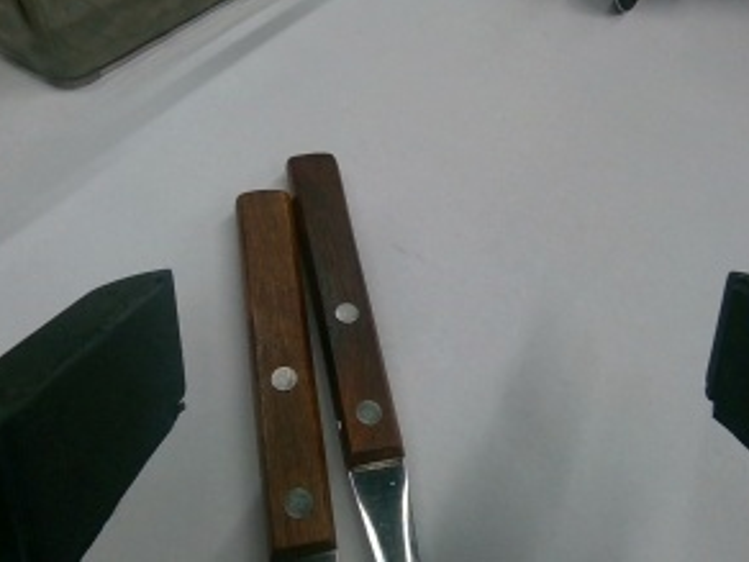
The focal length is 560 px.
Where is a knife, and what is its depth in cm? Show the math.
Position in the image: (370, 440)
Edge pixels: (330, 365), (380, 353)
Apparent size = sqrt((380 - 330)^2 + (365 - 353)^2) = 51 px
Physical size ≈ 1.2 cm
Depth = focal length * physical size / apparent size = 560 * 1.2 / 51 = 13.2 cm
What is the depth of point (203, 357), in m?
0.138
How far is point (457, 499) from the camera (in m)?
0.124
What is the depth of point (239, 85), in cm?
20.9
